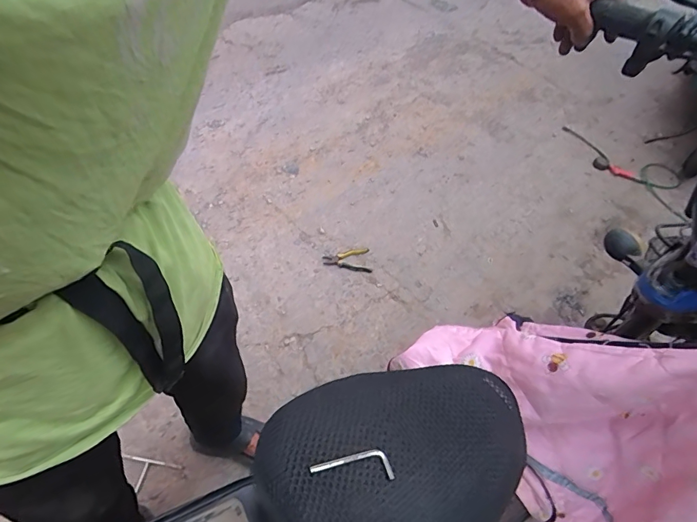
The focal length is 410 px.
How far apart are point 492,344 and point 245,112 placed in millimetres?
1945

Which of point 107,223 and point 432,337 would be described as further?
point 432,337

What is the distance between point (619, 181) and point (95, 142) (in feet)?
8.615

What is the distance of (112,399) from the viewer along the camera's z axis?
423 mm

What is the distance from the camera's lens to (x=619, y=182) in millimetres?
2226

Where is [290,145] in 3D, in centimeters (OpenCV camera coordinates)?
(-28.9, -57.1, 204.2)

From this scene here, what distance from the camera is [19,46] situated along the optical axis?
164 millimetres

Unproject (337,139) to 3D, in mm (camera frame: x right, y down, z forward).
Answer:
(-58, -638, 2155)

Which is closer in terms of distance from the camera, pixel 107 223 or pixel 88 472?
pixel 107 223

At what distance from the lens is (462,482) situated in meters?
0.404

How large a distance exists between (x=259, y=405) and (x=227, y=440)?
0.170 m

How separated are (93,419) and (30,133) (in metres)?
0.345

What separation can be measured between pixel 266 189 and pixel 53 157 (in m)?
1.685

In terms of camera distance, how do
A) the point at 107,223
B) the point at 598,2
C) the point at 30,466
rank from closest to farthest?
the point at 107,223
the point at 30,466
the point at 598,2

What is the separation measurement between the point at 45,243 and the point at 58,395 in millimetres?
207

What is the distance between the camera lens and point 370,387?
0.476 m

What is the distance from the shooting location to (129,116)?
0.236 m

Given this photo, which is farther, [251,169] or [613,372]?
[251,169]

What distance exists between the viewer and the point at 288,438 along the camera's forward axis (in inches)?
15.96

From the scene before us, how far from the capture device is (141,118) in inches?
9.74

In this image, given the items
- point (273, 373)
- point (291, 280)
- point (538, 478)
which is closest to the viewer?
point (538, 478)

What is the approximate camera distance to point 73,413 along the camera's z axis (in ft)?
1.310

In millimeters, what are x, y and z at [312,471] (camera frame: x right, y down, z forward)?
(-33, 196, 383)
